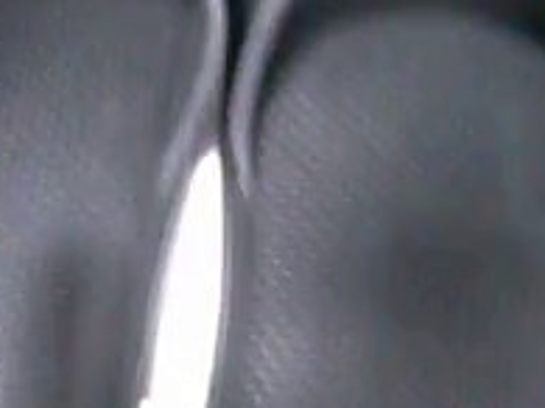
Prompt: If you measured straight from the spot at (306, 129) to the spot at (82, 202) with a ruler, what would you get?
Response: 4 centimetres

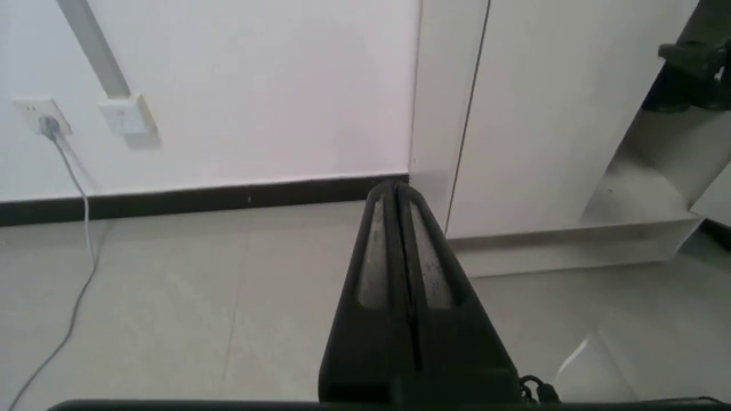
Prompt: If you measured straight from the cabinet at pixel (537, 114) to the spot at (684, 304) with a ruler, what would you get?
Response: 48 centimetres

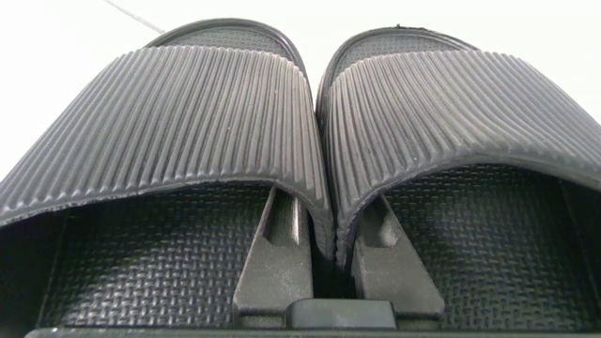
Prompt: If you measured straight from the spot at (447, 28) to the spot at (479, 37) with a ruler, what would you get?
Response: 3 centimetres

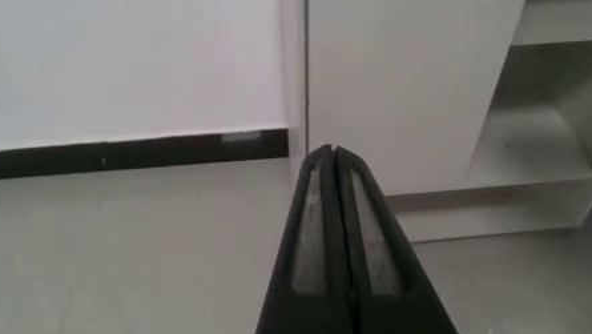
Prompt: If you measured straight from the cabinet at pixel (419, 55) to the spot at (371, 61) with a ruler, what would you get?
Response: 5 centimetres

